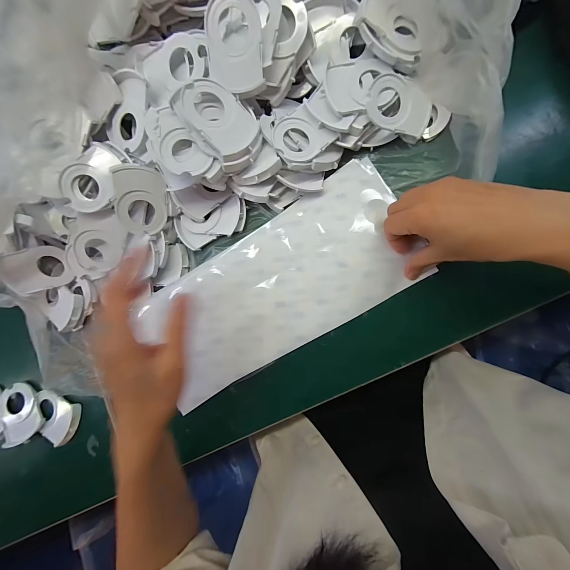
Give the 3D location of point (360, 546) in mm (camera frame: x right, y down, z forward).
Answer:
(63, 216, 207)

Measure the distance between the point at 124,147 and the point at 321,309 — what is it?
11.71 inches

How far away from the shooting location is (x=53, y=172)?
286 mm

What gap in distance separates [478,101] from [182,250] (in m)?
0.356

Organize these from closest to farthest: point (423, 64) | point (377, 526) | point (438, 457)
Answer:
point (377, 526) → point (438, 457) → point (423, 64)

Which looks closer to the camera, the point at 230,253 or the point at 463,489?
the point at 463,489

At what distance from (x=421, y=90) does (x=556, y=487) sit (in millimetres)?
370

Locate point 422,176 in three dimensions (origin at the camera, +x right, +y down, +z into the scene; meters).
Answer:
(0.156, -0.123, 0.284)

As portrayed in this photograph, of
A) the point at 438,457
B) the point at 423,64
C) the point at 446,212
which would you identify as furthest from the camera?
the point at 423,64

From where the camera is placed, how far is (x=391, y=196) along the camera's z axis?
287mm

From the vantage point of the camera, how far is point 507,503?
0.185m

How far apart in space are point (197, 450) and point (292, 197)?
0.329m

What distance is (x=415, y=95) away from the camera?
27.6cm

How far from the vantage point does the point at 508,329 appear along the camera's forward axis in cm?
94.4

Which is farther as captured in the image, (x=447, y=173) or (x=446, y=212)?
(x=447, y=173)

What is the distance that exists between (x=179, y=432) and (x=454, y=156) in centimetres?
45.3

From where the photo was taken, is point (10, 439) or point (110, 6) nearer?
point (110, 6)

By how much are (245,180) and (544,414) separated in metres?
0.366

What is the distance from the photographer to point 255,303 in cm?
30.0

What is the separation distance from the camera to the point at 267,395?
14.92 inches

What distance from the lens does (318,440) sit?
1.143ft

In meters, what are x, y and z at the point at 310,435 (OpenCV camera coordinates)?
(0.037, 0.219, 0.364)

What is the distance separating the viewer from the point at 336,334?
413 millimetres
